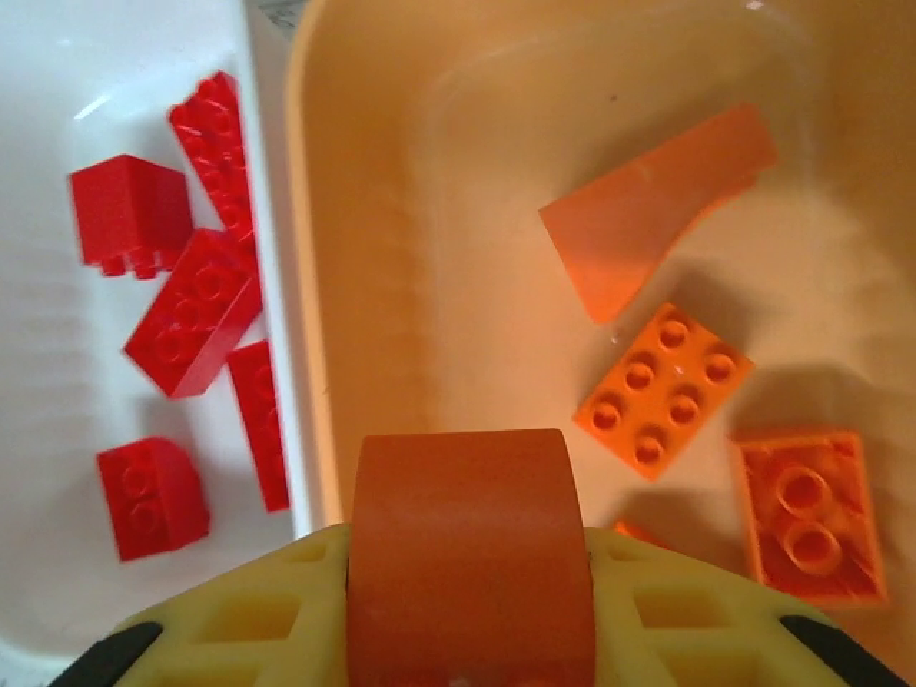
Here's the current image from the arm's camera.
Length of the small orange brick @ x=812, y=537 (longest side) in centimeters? ~5.0 centimetres
